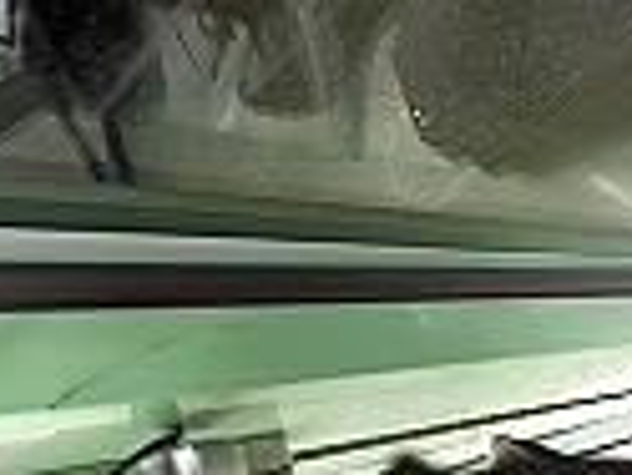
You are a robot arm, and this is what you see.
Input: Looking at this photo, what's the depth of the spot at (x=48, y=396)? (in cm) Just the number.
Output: 17
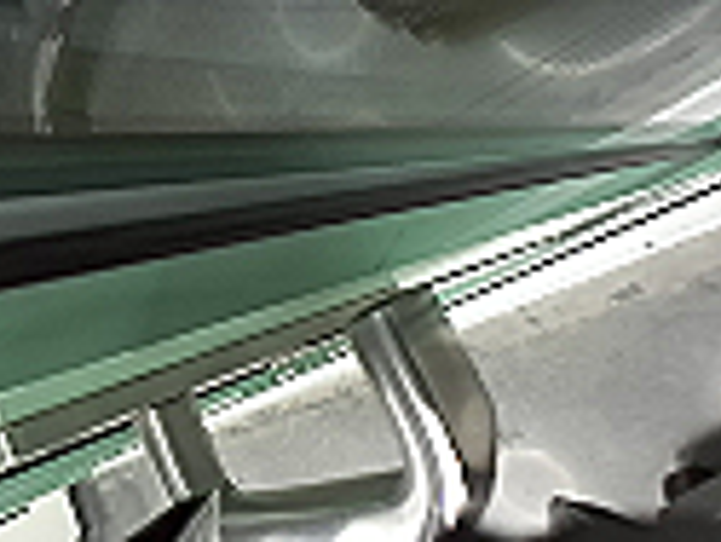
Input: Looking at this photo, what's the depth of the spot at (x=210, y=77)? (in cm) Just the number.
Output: 13
